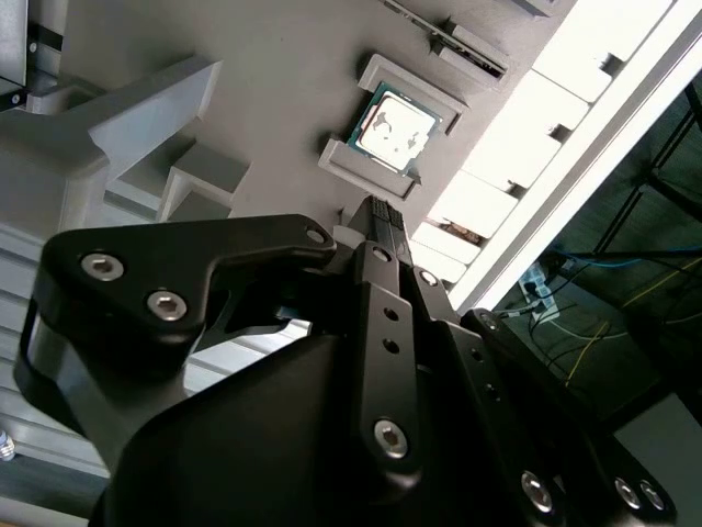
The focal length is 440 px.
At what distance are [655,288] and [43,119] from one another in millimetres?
1558

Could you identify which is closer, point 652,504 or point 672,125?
point 652,504

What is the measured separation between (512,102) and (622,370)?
62.17 inches

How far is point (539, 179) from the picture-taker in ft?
0.858

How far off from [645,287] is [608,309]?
0.125 m

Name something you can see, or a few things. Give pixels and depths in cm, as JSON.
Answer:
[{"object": "cpu", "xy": [397, 129], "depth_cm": 22.7}]

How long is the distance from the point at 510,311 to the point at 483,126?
3.966 ft

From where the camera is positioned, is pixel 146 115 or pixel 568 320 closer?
pixel 146 115

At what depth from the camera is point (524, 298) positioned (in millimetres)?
1329

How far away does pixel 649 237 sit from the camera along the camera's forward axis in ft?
3.890

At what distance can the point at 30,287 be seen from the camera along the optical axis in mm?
318

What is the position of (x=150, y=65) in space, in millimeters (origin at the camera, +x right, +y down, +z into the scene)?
(-105, -103, 227)

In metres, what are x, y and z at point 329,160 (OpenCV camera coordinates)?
(-0.011, -0.056, 0.242)

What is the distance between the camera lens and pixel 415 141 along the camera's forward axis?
0.230 metres

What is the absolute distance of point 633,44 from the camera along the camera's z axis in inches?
8.69

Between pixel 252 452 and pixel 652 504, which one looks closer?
pixel 252 452

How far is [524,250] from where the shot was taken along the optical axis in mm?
287

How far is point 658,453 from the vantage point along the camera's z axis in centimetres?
146.4
